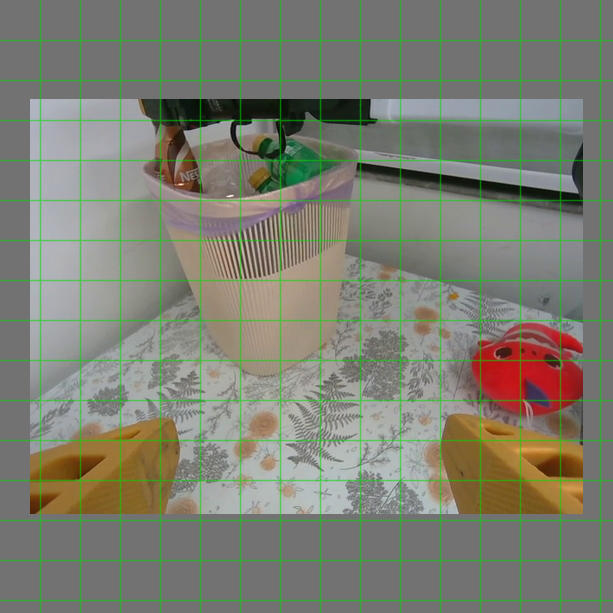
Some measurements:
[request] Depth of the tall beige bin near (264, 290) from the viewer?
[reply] roughly 42.4cm
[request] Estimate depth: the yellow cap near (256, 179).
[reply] roughly 47.4cm
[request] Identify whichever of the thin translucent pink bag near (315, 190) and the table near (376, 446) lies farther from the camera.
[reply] the table
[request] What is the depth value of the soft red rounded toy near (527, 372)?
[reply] roughly 42.7cm
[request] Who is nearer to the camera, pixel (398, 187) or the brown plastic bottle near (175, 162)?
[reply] the brown plastic bottle near (175, 162)
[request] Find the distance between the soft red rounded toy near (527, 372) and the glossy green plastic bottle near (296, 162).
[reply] roughly 40.9cm
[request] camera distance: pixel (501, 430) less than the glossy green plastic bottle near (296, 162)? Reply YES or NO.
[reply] YES
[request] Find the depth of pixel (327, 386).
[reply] roughly 52.7cm
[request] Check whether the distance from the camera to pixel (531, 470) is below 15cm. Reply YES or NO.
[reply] YES
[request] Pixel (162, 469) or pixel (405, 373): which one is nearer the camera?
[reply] pixel (162, 469)
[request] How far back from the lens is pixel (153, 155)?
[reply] roughly 61.2cm
